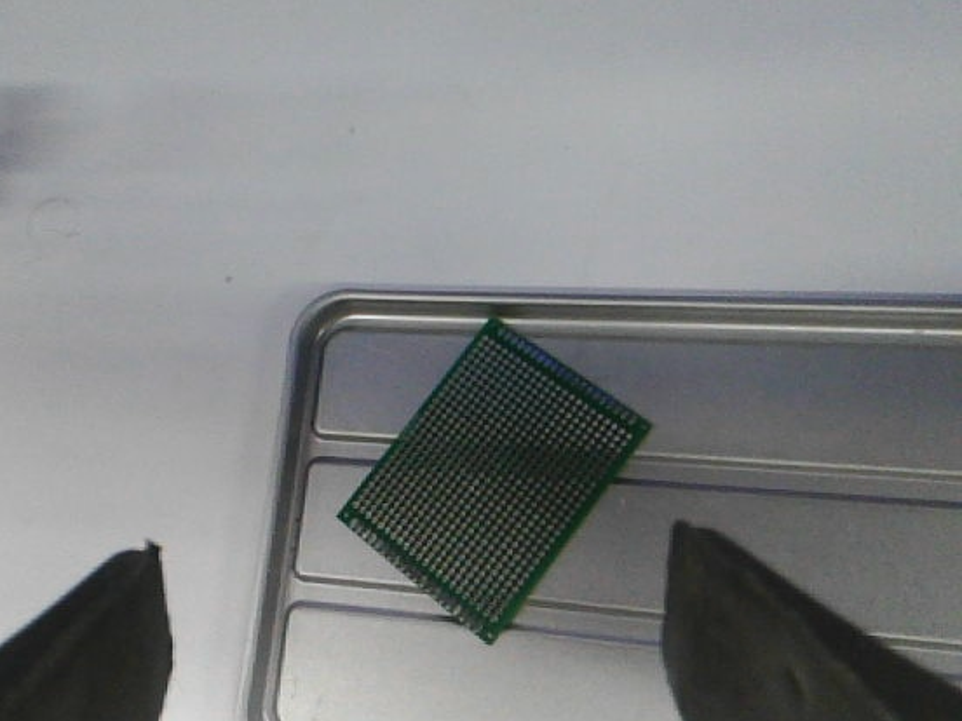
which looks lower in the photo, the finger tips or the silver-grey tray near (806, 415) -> In the photo, the finger tips appear lower than the silver-grey tray near (806, 415).
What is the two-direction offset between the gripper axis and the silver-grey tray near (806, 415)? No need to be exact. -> 4 inches right, 1 inch down.
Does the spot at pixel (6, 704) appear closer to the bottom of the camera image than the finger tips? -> Yes.
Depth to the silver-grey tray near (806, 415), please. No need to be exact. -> 10 inches.
